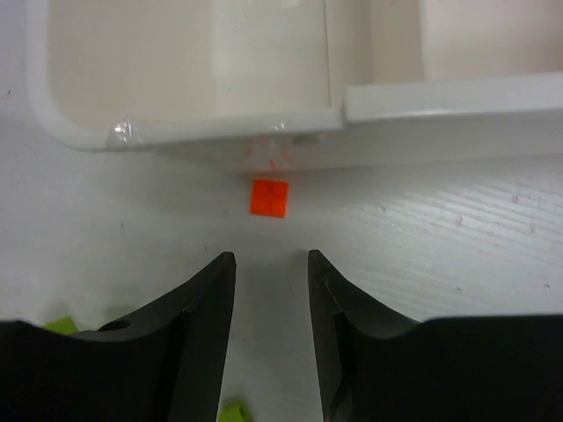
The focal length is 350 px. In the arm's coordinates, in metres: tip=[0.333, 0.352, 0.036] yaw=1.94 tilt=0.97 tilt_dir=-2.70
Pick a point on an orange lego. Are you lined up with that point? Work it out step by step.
Orange lego: at (270, 193)
Going straight down, the gripper lands at: (274, 257)
Offset right in the picture ≈ -0.001 m
Offset up in the picture ≈ 0.029 m
Picture right, in the arm's axes = (cos(yaw), sin(yaw)) = (cos(1.94), sin(1.94)) = (-0.361, 0.933)
Picture up, in the arm's axes = (-sin(yaw), cos(yaw)) = (-0.933, -0.361)
Move = offset right × picture right + offset up × picture up = -0.001 × (-0.361, 0.933) + 0.029 × (-0.933, -0.361) = (-0.027, -0.011) m
Target = tip + move = (0.333, 0.352) + (-0.027, -0.011) = (0.306, 0.341) m
Length of the move = √((-0.027)² + (-0.011)²) = 0.029 m
Lined up (within 0.02 m)? 0.029 ≥ 0.02, so no
